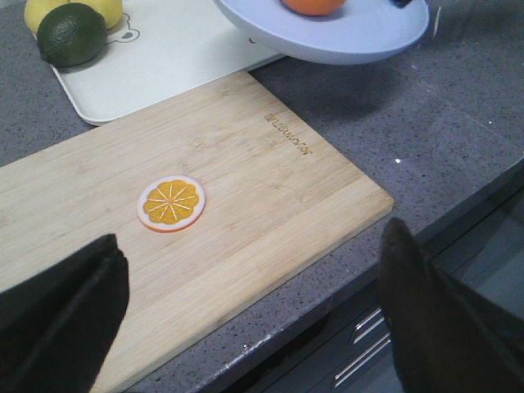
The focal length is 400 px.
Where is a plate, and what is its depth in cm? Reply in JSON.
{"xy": [368, 30], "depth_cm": 41.8}
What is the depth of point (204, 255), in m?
0.31
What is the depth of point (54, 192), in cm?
35.5
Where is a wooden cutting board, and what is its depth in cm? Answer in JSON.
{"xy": [288, 198], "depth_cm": 34.7}
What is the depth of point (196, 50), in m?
0.52
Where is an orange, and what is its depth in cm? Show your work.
Position in the image: (172, 202)
Edges: (137, 203), (205, 203)
Size in the image = 205 - 137 = 68 px
Real size ~ 5.7 cm
Distance from the camera = focal length * real size / size in the image = 400 * 5.7 / 68 = 33.5 cm
